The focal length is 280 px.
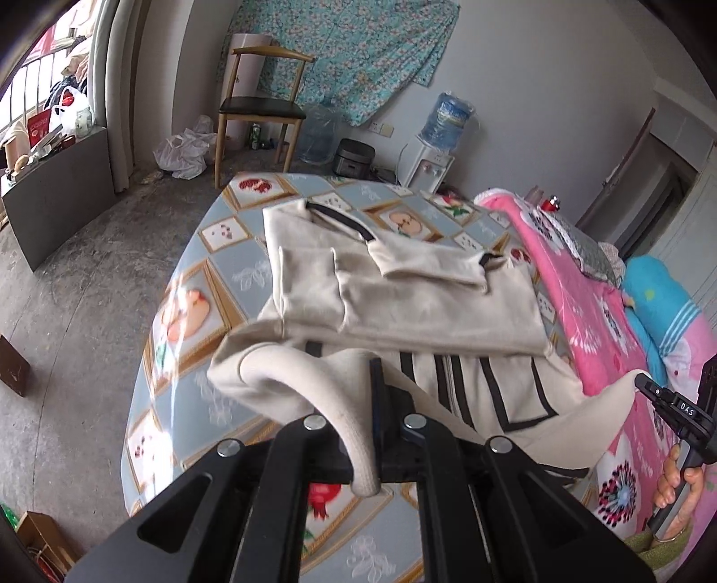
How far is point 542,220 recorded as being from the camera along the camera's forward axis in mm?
792

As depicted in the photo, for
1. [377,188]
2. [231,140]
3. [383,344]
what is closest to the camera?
[383,344]

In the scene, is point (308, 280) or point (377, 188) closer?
point (308, 280)

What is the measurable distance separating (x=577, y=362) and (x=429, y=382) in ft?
1.296

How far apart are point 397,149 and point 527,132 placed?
105.6 centimetres

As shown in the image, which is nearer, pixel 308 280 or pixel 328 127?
pixel 308 280

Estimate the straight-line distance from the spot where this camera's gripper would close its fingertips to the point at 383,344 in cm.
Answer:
15.9

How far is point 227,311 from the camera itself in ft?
0.893

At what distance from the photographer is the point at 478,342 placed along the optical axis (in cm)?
31.7

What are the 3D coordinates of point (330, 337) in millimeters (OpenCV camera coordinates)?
(-28, 36, 269)

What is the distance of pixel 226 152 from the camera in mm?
1334

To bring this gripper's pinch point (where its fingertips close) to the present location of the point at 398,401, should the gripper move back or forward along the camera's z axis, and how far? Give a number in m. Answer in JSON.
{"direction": "back", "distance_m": 0.036}

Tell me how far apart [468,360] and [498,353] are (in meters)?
0.050

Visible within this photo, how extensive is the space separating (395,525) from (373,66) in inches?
78.24

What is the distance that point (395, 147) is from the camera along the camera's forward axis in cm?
172.2

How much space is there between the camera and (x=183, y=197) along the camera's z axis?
3.329ft

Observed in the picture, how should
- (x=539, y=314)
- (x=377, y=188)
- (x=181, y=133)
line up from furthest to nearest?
(x=181, y=133), (x=377, y=188), (x=539, y=314)

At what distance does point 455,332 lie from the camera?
1.064 feet

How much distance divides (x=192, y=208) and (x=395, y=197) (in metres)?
0.929

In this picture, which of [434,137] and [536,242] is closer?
[536,242]

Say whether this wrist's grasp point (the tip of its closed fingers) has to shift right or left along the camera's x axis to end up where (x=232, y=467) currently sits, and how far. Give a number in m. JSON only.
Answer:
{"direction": "left", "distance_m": 0.034}

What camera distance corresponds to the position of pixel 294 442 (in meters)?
0.071

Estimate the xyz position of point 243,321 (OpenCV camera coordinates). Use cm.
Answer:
(-12.0, 2.1, 27.1)

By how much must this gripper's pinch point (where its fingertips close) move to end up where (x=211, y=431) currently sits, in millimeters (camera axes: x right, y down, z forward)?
(-125, 77, 62)

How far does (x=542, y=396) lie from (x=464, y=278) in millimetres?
216

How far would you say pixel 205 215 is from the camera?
36.4 cm

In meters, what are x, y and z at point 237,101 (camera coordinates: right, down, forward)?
(-0.570, -0.944, 0.954)
